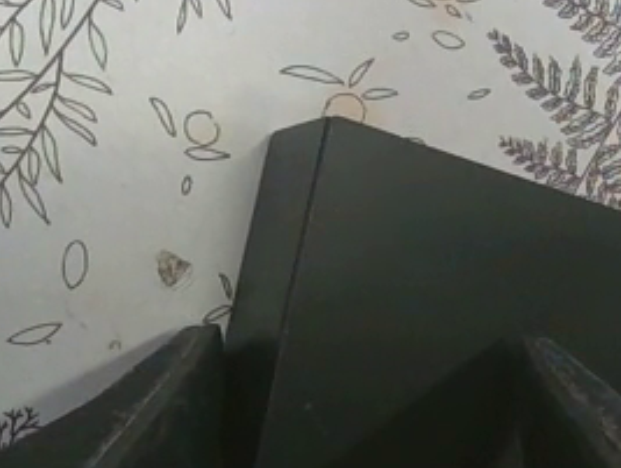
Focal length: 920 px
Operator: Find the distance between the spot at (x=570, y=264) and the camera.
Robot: 15.4 cm
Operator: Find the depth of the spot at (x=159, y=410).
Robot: 11.0 cm
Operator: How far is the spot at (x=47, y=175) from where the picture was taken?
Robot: 14.5 cm
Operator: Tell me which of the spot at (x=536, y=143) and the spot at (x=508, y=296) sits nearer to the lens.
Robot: The spot at (x=508, y=296)
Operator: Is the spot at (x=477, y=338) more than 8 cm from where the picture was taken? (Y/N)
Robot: Y
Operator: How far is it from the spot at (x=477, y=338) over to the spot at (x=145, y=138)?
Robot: 6.3 cm
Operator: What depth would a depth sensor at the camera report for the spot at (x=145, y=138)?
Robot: 15.1 cm
